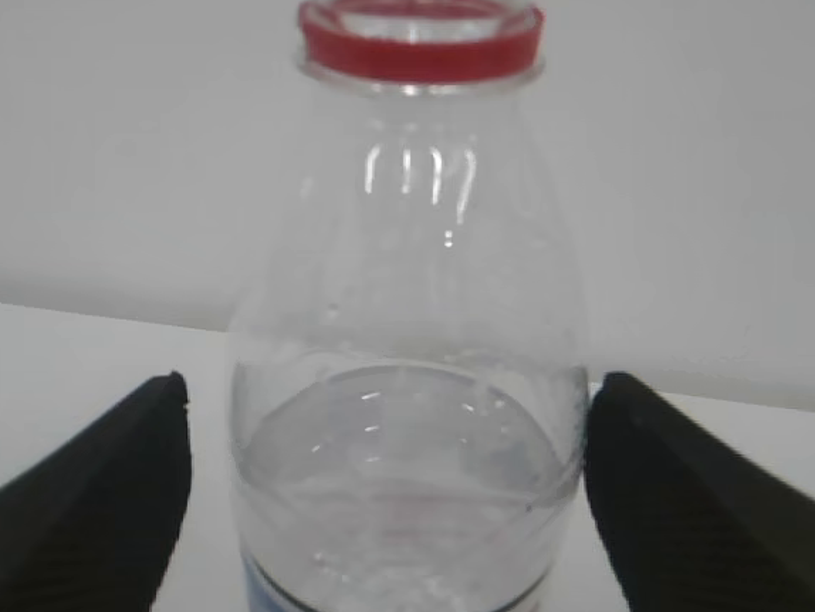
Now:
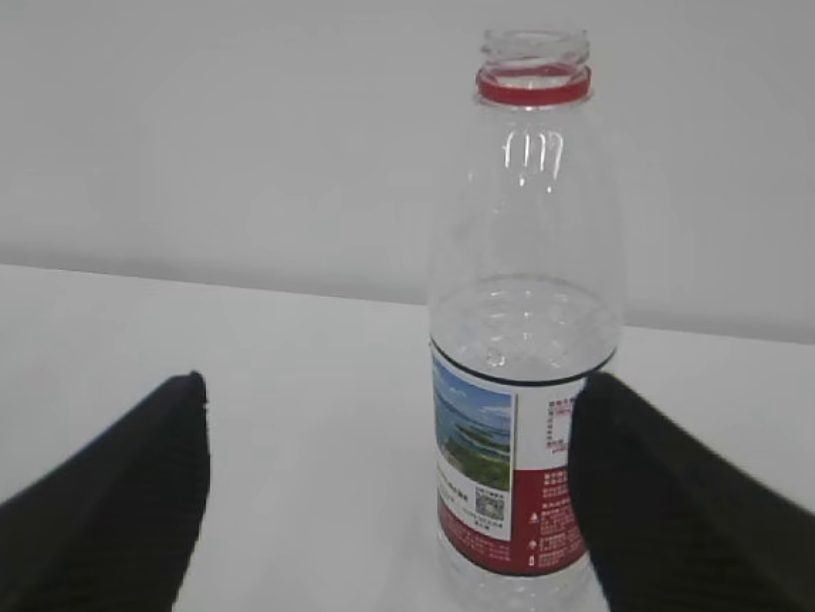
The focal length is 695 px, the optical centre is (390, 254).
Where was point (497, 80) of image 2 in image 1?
[342, 21]
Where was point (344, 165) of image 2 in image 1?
[197, 152]
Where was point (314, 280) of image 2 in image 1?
[164, 297]
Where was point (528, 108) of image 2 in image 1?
[409, 89]
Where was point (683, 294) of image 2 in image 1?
[619, 326]
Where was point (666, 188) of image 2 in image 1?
[605, 197]
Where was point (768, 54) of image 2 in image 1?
[743, 30]
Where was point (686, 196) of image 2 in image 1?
[629, 208]
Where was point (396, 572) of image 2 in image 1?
out of view
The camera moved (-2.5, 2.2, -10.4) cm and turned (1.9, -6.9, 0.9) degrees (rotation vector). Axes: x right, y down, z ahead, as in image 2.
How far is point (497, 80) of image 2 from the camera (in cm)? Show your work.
Same point in image 1: (342, 21)
Lens distortion: small
With the camera's turn undone = (342, 21) rotated by (-1.9, 6.9, -0.9) degrees = (422, 47)
Parallax in x = 422 - 497 = -75 px
Pixels from centre = 422 - 390 = 32 px
Depth = (focal length * move right - pixels from centre * move ahead) / parallax = (695 * (-2.5) - 32 * (-10.4)) / (-75) = (-1737.5 - (-332.8)) / (-75) = -1404.7 / (-75) = 18.7 cm
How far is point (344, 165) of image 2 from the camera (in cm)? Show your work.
Same point in image 1: (197, 152)
Lens distortion: small
With the camera's turn undone = (197, 152) rotated by (-1.9, 6.9, -0.9) degrees = (284, 180)
Parallax in x = 284 - 344 = -60 px
Pixels from centre = 284 - 390 = -106 px
Depth = (focal length * move right - pixels from centre * move ahead) / parallax = (695 * (-2.5) - (-106) * (-10.4)) / (-60) = (-1737.5 - 1102.4) / (-60) = -2839.9 / (-60) = 47.3 cm
